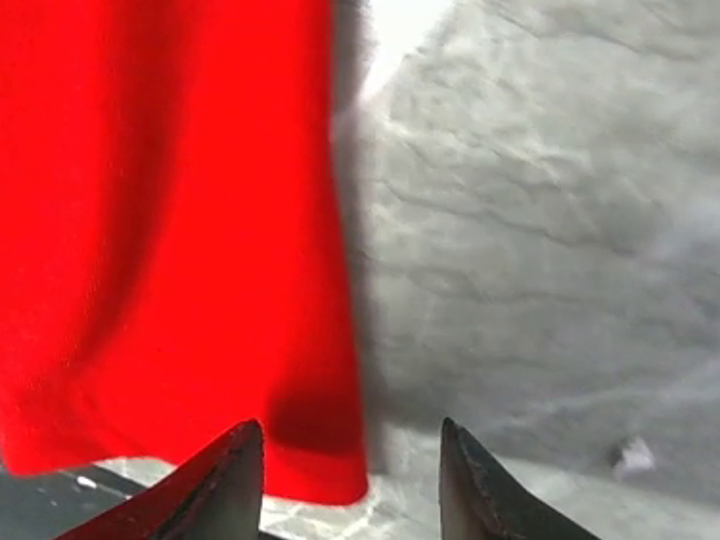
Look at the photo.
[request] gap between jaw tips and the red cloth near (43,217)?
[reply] The gap is 7.2 centimetres.
